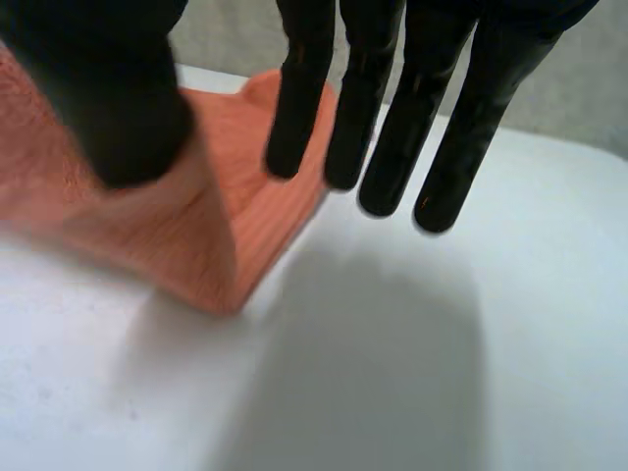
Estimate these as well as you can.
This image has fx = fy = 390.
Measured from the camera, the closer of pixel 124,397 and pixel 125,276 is pixel 124,397.
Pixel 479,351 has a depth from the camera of 158 mm.
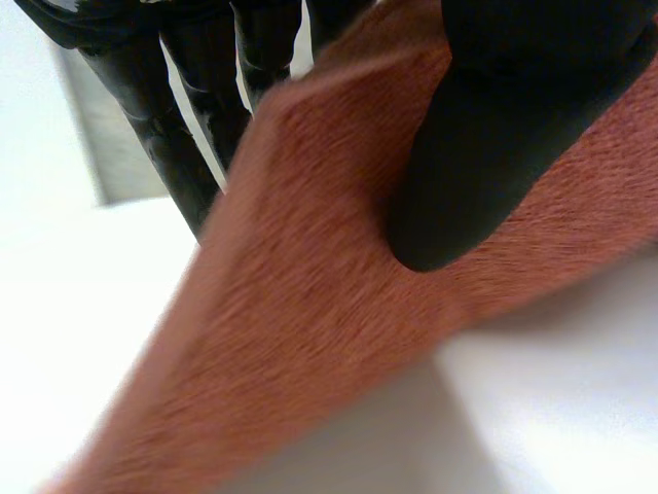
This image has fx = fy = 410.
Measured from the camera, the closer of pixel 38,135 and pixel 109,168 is pixel 38,135.
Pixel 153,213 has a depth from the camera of 501 mm.
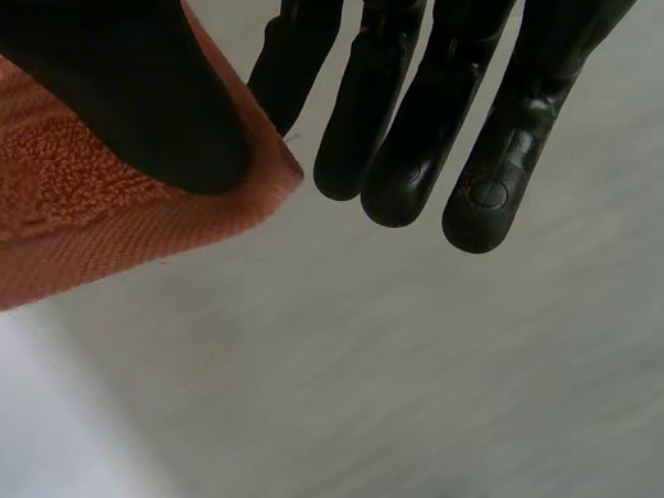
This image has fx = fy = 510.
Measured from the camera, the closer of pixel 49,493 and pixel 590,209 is pixel 49,493.
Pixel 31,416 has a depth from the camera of 470 mm.
